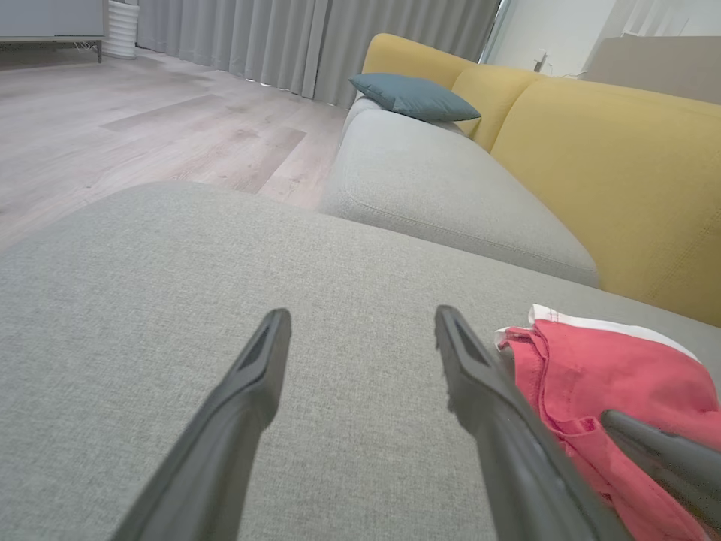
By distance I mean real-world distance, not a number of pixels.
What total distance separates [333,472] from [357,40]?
384.0cm

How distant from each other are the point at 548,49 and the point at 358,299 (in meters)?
2.393

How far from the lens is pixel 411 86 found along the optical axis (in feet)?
5.639

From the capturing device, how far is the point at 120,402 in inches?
7.52

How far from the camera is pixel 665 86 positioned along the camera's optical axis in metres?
1.169

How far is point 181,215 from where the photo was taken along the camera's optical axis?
0.379 metres

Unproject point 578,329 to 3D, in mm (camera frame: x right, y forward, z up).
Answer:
(158, 262, -43)

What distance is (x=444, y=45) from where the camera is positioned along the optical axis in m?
3.349

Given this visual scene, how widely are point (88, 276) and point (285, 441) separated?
7.74 inches

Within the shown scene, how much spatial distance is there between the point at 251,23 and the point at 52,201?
3059 mm

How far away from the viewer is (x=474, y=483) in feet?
0.666

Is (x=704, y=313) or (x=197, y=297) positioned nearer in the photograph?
(x=197, y=297)

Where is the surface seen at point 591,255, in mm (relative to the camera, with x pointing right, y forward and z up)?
(515, 813, 33)

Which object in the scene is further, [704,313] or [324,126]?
[324,126]

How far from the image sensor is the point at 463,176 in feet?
2.871

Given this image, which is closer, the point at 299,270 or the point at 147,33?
the point at 299,270

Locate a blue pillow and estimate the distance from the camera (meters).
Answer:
[414, 96], 1.634 meters

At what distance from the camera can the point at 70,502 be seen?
0.151m
